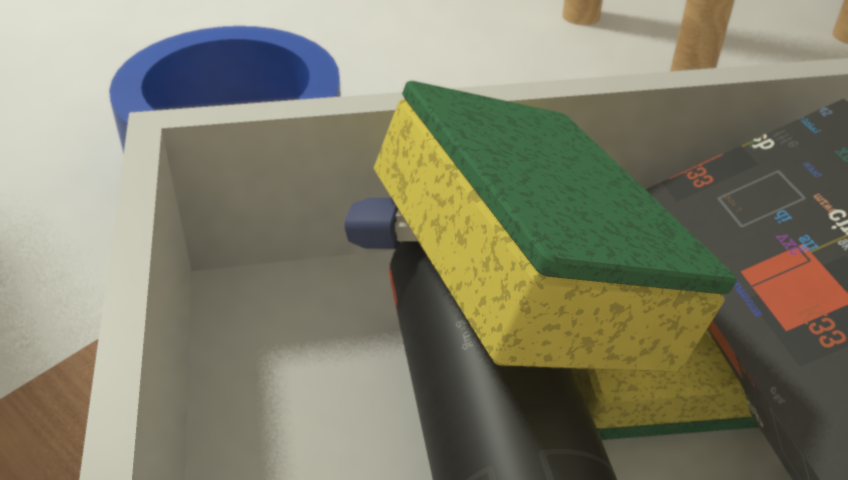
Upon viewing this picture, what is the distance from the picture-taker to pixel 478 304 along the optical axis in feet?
0.80

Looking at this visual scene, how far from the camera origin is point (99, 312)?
355 mm

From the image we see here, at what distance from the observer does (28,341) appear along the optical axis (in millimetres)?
342

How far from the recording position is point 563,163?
11.11 inches

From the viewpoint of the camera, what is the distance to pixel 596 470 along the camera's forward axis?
243mm

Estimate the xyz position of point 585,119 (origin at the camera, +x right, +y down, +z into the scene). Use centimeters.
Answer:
(6.5, -4.9, 35.4)

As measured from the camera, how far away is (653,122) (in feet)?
1.19

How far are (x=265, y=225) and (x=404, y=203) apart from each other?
0.09 m

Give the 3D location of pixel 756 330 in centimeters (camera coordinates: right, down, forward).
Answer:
(10.8, 2.9, 28.5)

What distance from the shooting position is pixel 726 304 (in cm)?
29.7

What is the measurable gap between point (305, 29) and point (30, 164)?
0.19 metres

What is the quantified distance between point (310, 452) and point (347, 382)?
0.03m

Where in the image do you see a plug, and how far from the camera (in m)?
[377,224], 0.306 m

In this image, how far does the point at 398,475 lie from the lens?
0.972 feet

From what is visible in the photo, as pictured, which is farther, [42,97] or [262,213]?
[42,97]

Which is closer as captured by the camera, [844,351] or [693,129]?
[844,351]

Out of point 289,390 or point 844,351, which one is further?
point 289,390

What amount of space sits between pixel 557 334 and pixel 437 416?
53mm
